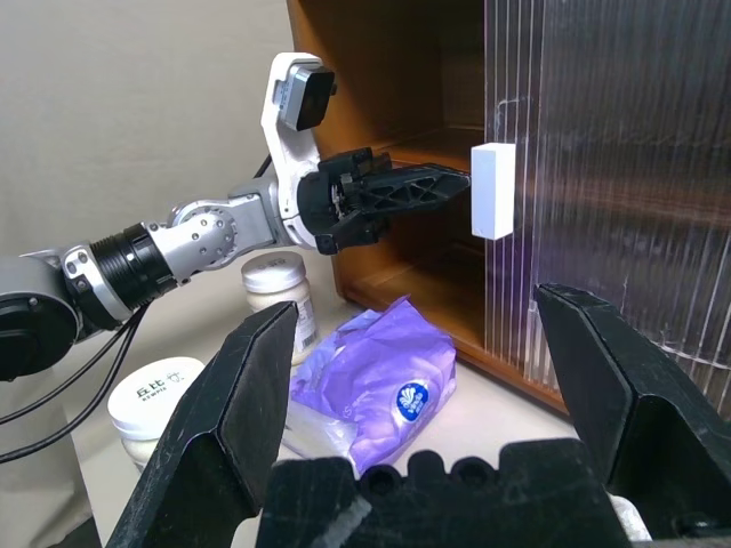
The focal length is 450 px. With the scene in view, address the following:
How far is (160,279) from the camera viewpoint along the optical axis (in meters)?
0.31

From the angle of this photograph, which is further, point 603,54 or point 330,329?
point 330,329

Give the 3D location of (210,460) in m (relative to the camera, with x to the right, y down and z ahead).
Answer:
(-0.022, 0.028, 0.067)

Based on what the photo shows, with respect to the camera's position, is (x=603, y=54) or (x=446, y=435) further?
(x=446, y=435)

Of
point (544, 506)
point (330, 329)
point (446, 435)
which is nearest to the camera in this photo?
point (544, 506)

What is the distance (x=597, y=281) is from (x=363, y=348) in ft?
0.50

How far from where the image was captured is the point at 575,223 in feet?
0.87

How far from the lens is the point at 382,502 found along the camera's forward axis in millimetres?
57

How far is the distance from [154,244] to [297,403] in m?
0.14

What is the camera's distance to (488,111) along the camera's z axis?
0.883 feet

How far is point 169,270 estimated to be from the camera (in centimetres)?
30.6

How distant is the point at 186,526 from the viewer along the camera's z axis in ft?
0.20

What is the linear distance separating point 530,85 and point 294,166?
0.16 meters

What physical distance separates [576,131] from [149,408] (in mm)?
281

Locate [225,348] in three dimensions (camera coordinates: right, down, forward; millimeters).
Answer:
(-25, 14, 84)

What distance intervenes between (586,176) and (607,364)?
8.18 inches

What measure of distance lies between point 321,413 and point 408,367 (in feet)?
0.22

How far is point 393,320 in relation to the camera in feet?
1.03

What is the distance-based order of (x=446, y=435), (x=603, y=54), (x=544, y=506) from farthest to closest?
(x=446, y=435) → (x=603, y=54) → (x=544, y=506)

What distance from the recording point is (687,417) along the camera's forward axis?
0.200 feet

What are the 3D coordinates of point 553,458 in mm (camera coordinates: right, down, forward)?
(26, 24, 58)

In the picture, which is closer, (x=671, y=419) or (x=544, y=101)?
(x=671, y=419)

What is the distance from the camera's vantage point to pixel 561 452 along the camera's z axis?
0.192 ft
